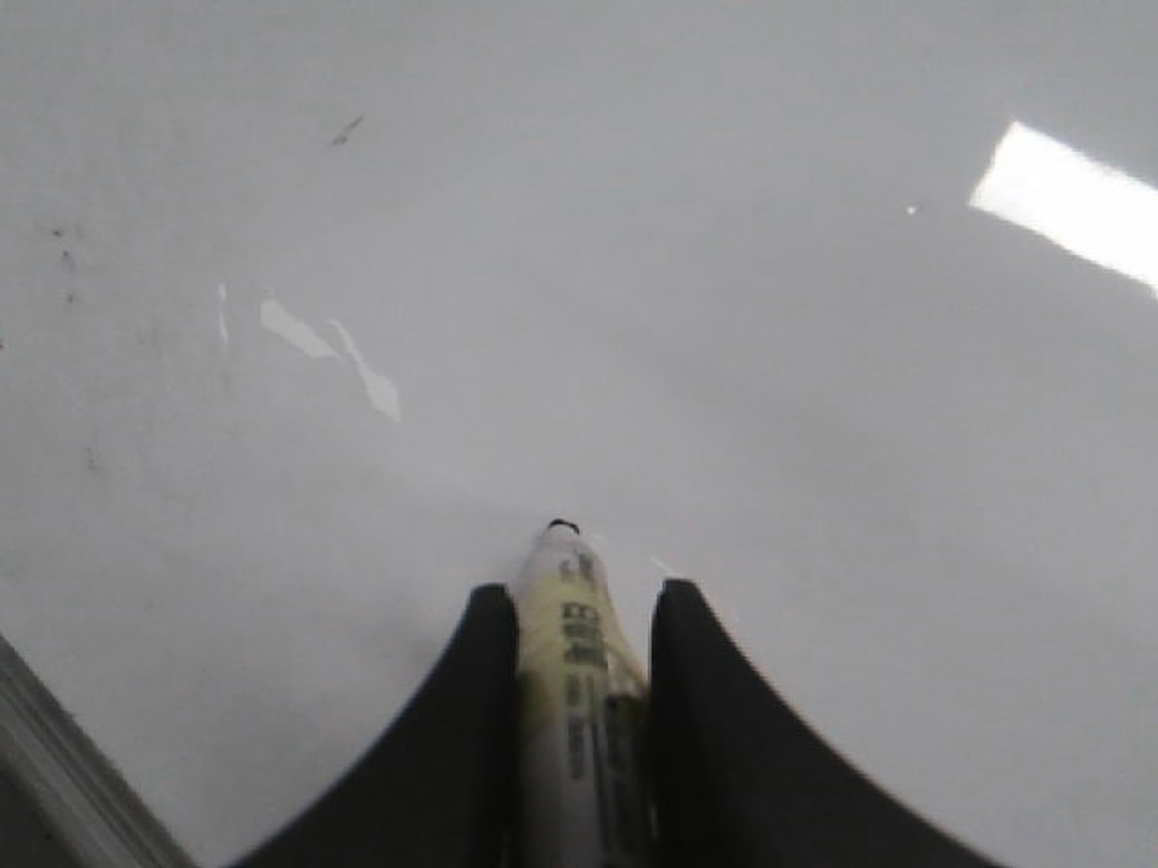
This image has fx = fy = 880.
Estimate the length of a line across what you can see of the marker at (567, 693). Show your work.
Physical span ≈ 1.3 cm
Edges: (520, 694), (645, 693)
Span in the image = √((645 − 520)² + (694 − 693)²) = 125 px
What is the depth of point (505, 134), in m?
0.203
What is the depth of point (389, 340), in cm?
20.5
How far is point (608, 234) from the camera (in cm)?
19.3
